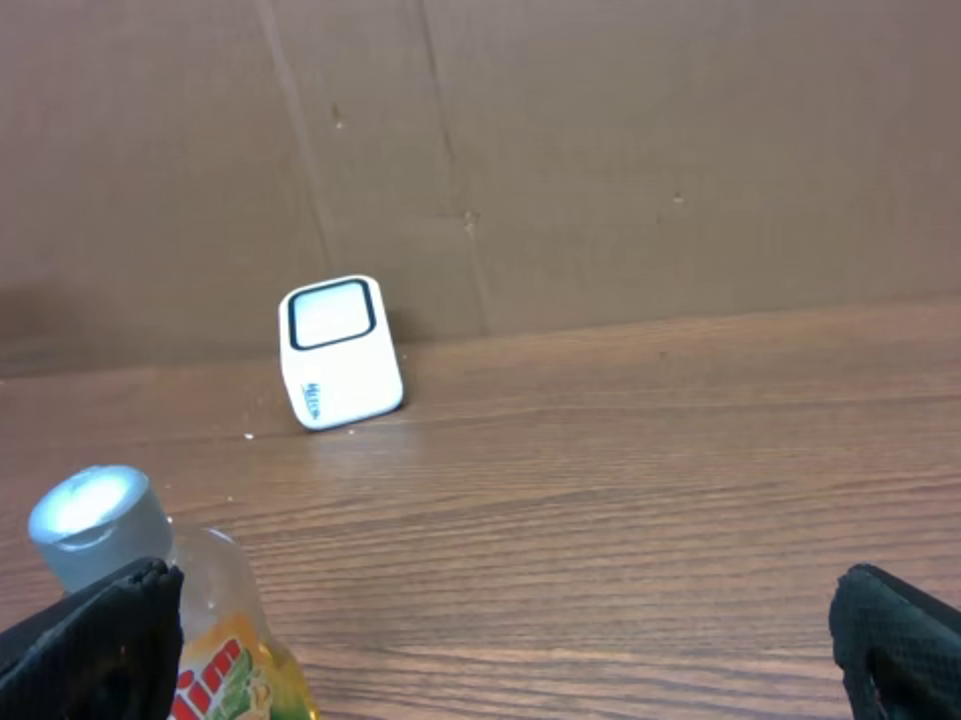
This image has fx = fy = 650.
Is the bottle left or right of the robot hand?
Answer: Left.
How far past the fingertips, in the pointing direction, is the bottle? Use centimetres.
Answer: 7.0 cm.
